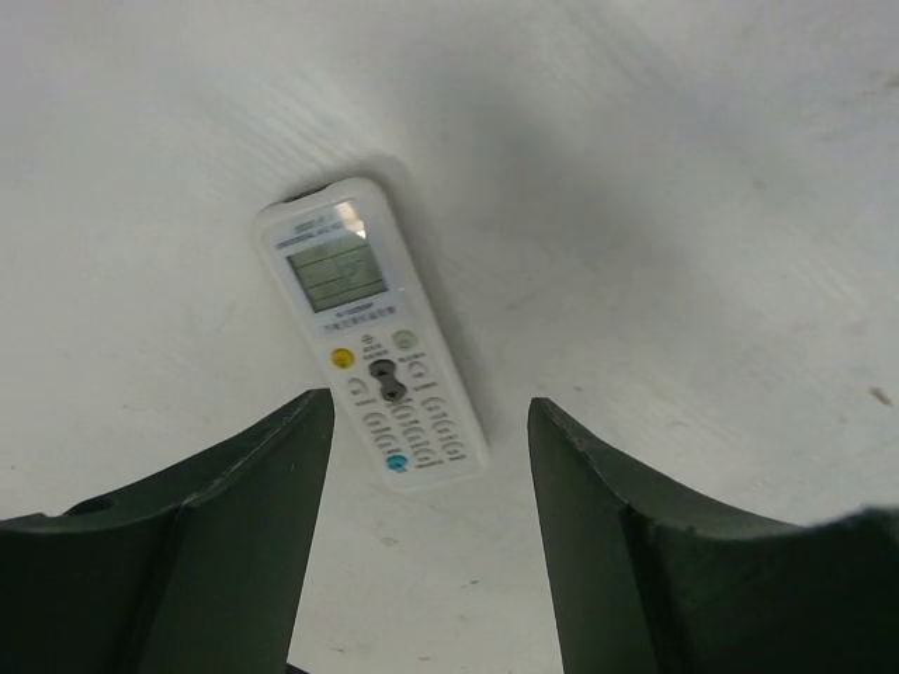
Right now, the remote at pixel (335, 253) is 7.0 centimetres from the gripper tips.
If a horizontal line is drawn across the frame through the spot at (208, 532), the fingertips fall above it.
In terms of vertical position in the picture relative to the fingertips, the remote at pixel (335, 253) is further up.
